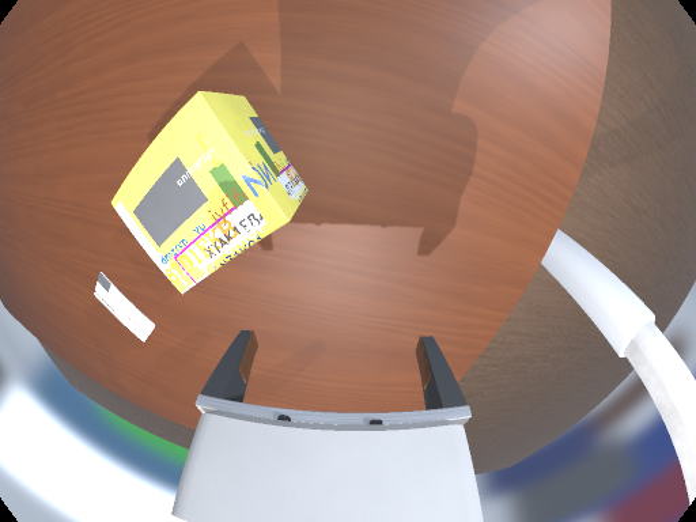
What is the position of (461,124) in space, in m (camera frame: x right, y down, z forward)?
(0.065, -0.078, 0.126)

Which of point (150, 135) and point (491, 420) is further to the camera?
point (491, 420)

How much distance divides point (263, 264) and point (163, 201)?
0.086 metres

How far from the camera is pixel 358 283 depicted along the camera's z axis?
18.2 cm

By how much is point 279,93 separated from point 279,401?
1.001 feet

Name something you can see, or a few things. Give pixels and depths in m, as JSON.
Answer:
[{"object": "box", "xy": [208, 188], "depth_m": 0.097}, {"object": "card", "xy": [123, 307], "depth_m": 0.208}]

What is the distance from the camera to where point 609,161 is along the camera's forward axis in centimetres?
72.7

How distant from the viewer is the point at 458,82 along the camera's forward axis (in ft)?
0.371

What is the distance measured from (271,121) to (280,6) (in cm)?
7.2

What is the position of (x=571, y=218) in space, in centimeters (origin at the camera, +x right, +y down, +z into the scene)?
(104.0, -19.9, 89.4)

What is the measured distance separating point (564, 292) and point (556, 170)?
1.476 m

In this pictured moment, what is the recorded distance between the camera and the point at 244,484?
2.22 inches

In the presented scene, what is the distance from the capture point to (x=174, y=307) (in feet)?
0.664

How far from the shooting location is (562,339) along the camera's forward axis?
1.317 meters

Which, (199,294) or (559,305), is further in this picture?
(559,305)

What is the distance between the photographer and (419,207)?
15.3cm

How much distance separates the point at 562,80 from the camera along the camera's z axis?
0.330 ft

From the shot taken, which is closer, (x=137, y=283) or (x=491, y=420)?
(x=137, y=283)
